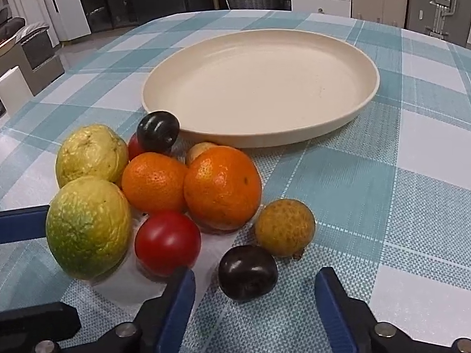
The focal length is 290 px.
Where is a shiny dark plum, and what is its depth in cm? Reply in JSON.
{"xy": [248, 272], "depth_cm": 12.1}
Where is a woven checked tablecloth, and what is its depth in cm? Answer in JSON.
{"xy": [428, 209], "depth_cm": 15.5}
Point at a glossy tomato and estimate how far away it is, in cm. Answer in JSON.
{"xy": [168, 242], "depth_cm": 12.9}
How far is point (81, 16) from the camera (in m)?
2.117
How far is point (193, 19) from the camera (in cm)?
46.4
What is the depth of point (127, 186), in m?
0.146
